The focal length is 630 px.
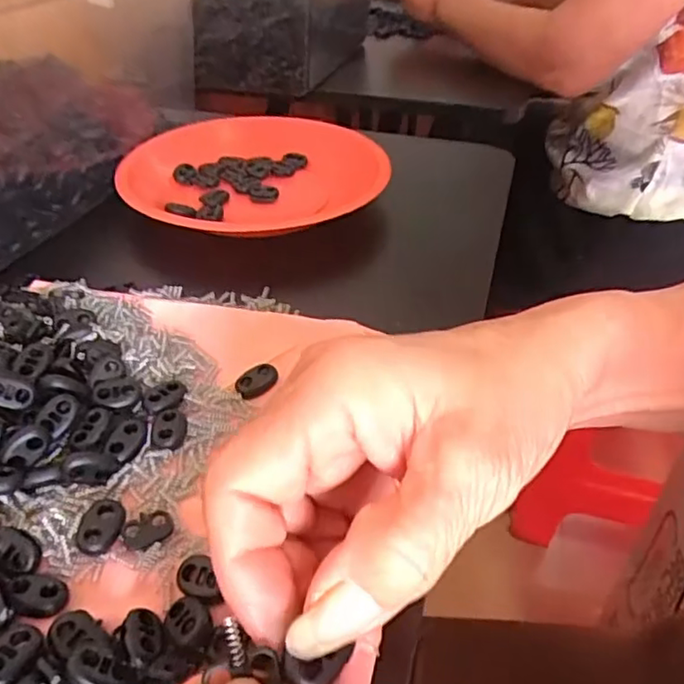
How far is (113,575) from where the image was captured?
22.9cm

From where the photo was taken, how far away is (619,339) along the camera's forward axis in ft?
0.674

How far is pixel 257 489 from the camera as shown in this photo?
0.155 metres

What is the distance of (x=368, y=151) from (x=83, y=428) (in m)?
0.306

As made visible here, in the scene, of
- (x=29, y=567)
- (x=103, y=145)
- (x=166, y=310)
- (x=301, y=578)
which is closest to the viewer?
(x=301, y=578)

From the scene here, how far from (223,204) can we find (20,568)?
29.6 centimetres

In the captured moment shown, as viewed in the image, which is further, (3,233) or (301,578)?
(3,233)

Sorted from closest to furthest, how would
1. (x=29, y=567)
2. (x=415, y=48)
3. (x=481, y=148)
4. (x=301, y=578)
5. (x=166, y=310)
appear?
(x=301, y=578), (x=29, y=567), (x=166, y=310), (x=481, y=148), (x=415, y=48)

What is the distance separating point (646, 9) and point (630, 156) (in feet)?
0.558

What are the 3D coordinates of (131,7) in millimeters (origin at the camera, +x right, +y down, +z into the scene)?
(-220, -350, 653)

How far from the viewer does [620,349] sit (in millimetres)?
207

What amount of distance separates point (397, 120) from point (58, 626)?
605mm

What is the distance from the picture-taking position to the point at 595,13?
2.004 feet

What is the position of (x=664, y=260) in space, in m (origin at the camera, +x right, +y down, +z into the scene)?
(0.387, -0.098, 0.749)

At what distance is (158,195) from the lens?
435mm

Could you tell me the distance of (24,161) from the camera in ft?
1.343

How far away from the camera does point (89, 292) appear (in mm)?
357

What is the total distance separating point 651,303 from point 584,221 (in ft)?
2.017

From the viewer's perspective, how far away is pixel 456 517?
151mm

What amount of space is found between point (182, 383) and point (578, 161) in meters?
0.697

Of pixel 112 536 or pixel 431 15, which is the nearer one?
pixel 112 536

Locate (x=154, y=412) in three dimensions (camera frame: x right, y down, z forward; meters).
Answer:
(-0.086, 0.032, 0.285)

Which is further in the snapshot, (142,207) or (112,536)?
(142,207)
